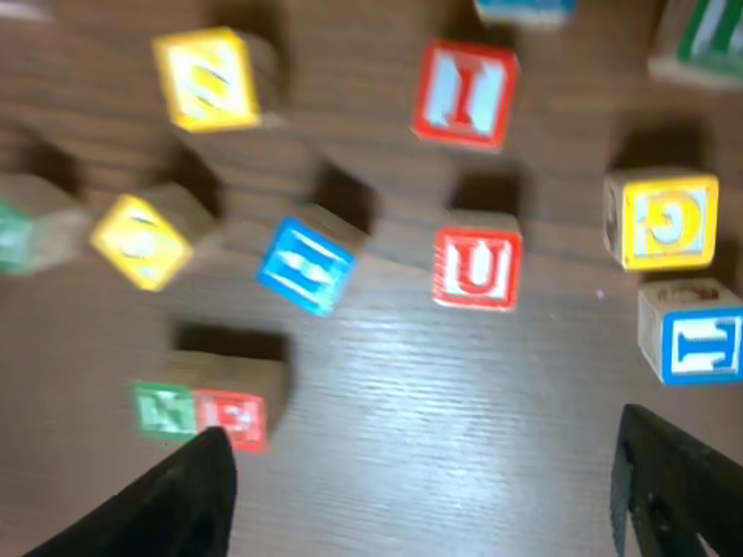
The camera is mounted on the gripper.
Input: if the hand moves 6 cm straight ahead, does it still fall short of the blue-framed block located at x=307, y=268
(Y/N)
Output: Y.
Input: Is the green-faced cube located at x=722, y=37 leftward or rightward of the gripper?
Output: Right.
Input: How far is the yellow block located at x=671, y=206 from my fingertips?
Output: ~13 cm.
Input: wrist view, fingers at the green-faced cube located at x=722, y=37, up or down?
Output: Up.
